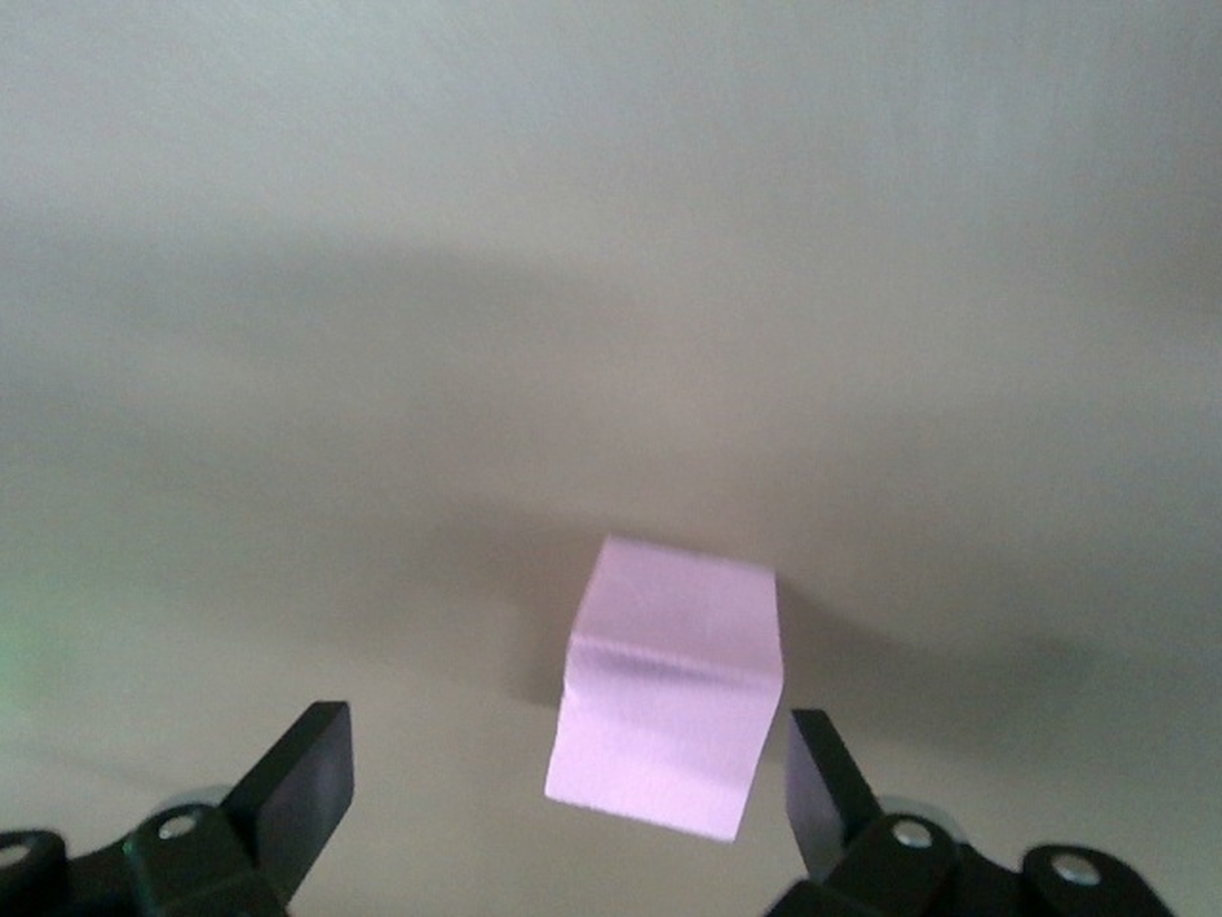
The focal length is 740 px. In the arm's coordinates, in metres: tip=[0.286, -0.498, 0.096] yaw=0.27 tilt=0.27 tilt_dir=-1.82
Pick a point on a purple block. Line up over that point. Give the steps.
Purple block: at (673, 669)
Spot straight below the gripper: (601, 640)
Gap right in the image ≈ 0.020 m
Gap up in the image ≈ -0.006 m
Image right, in the arm's axes = (cos(yaw), sin(yaw)) = (cos(0.27), sin(0.27)) = (0.964, 0.267)
Image up, in the arm's axes = (-sin(yaw), cos(yaw)) = (-0.267, 0.964)
Move = gap right × image right + gap up × image up = 0.020 × (0.964, 0.267) + (-0.006) × (-0.267, 0.964) = (0.021, 0.000) m
Target = tip + move = (0.286, -0.498) + (0.021, 0.000) = (0.307, -0.498) m
Length of the move = √(0.021² + 0.000²) = 0.021 m
Already lined up (within 0.02 m)? 0.021 ≥ 0.02, so no
